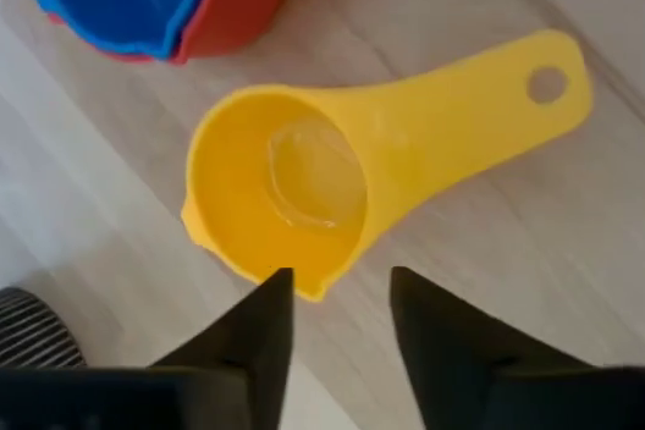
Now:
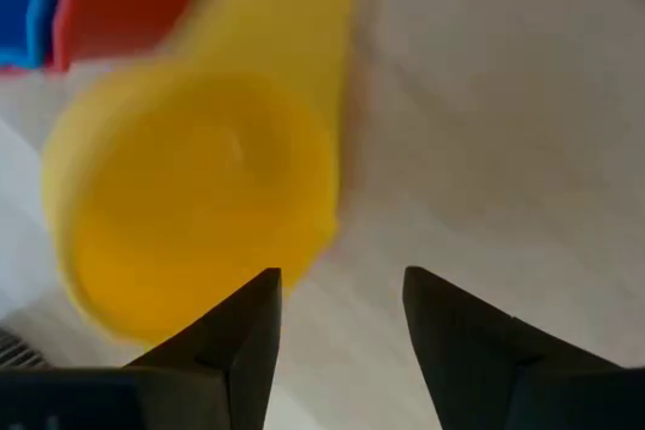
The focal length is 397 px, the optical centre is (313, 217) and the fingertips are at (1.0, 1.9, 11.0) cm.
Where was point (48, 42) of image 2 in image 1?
[177, 42]
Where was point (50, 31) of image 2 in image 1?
[181, 35]
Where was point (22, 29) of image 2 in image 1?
[161, 31]
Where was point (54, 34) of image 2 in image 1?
[183, 37]
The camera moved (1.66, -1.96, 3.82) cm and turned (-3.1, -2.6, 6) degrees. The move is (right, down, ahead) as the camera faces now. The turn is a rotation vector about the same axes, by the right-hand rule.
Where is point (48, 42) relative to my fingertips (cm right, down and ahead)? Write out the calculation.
Match in image 1: (177, 42)
Lens distortion: small
Without the rotation = (177, 42) rotated by (3.1, 2.6, -6) degrees = (175, 33)
Disparity in x = 175 - 48 = 127 px
Pixels from centre = 175 - 313 = -138 px
Depth = (focal length × move right - pixels from centre × move ahead) / disparity = (397 × 1.66 - (-138) × 3.82) / 127 = (659.02 - (-527.16)) / 127 = 1186.18 / 127 = 9.3 cm
Right of the camera ≈ -6.4 cm
Down from the camera ≈ -4.2 cm
Offset = (right, down, depth) - fingertips = (-6.4, -4.2, 9.3) - (1.0, 1.9, 11.0) = (-7.4, -6.1, -1.7) cm
Between the fingers? no
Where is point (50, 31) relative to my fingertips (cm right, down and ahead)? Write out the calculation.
Match in image 1: (181, 35)
Lens distortion: small
Without the rotation = (181, 35) rotated by (3.1, 2.6, -6) degrees = (178, 26)
Disparity in x = 178 - 50 = 128 px
Pixels from centre = 178 - 313 = -135 px
Depth = (focal length × move right - pixels from centre × move ahead) / disparity = (397 × 1.66 - (-135) × 3.82) / 128 = (659.02 - (-515.7)) / 128 = 1174.72 / 128 = 9.2 cm
Right of the camera = (x - centre x) × depth / focal length = (50 - 313) × 9.2 / 397 = -6.1 cm
Down from the camera = (y - centre y) × depth / focal length = (31 - 217) × 9.2 / 397 = -4.3 cm
Offset = (right, down, depth) - fingertips = (-6.1, -4.3, 9.2) - (1.0, 1.9, 11.0) = (-7.1, -6.2, -1.8) cm
Between the fingers? no
